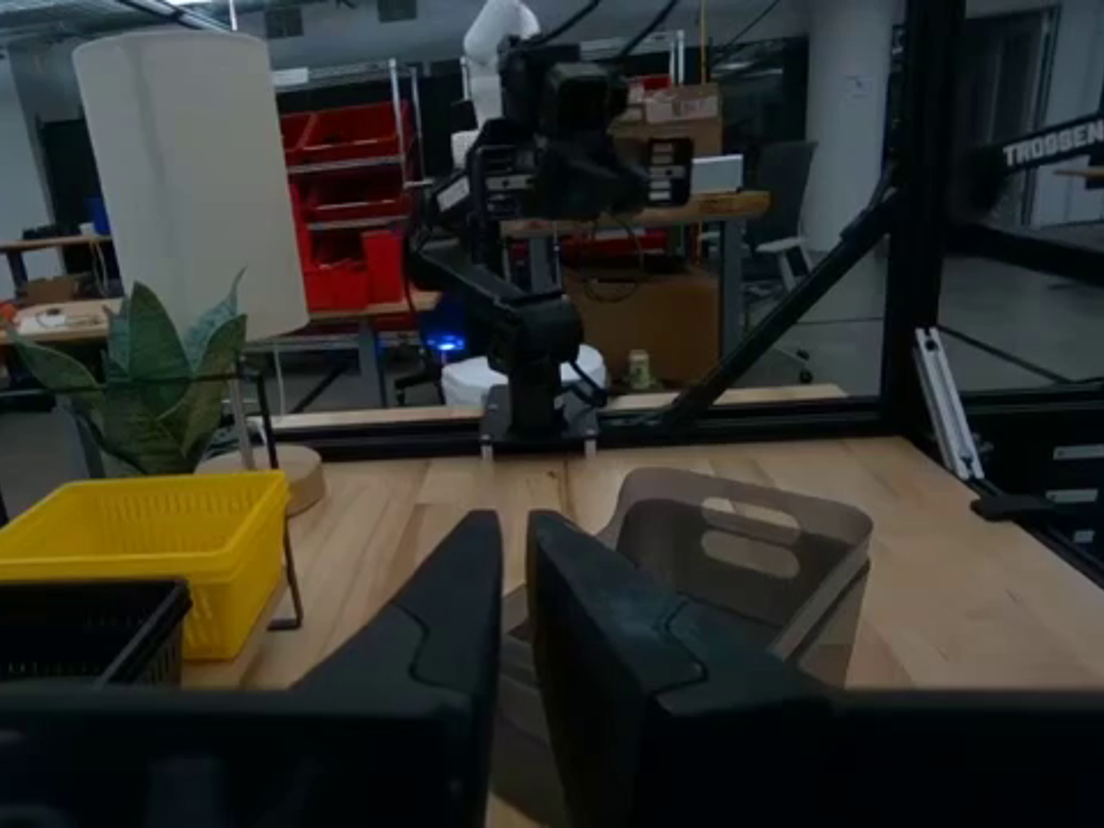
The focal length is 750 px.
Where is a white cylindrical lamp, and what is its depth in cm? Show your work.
Position in the image: (187, 171)
Opposite edges: (103, 200), (285, 172)
Apparent size = sqrt((285 - 103)^2 + (200 - 172)^2) = 184 px
Physical size ≈ 15.3 cm
Distance = focal length * physical size / apparent size = 750 * 15.3 / 184 = 62.4 cm
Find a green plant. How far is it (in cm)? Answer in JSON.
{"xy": [152, 378], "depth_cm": 48.4}
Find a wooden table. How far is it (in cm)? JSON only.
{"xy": [1003, 573], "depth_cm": 51.6}
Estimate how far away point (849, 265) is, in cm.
72.3
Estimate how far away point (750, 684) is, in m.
0.060
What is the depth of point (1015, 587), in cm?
49.7
